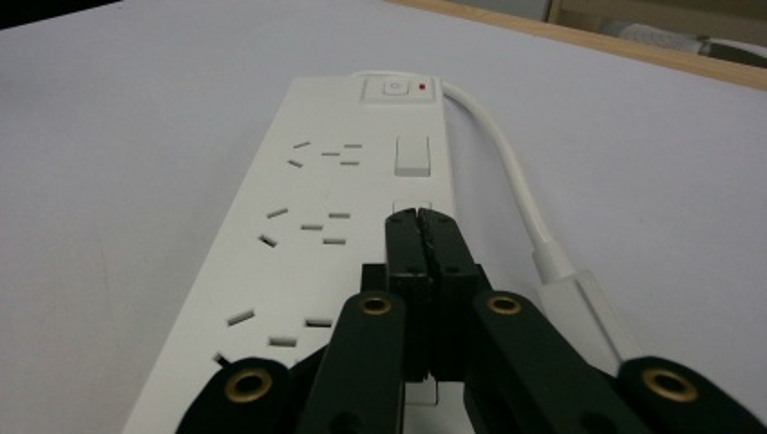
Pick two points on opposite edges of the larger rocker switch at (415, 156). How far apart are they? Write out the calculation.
Physical span: about 1.4 cm
Edges: (397, 156), (429, 156)
Apparent span = 429 - 397 = 32 px
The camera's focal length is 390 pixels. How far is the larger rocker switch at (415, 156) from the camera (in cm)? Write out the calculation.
Depth = focal length * physical span / apparent span = 390 * 1.4 / 32 = 17.1 cm
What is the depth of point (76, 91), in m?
0.276
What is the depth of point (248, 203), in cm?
15.0
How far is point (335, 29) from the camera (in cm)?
34.6
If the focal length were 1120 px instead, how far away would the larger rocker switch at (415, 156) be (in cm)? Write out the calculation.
Depth = focal length * physical span / apparent span = 1120 * 1.4 / 32 = 49.0 cm
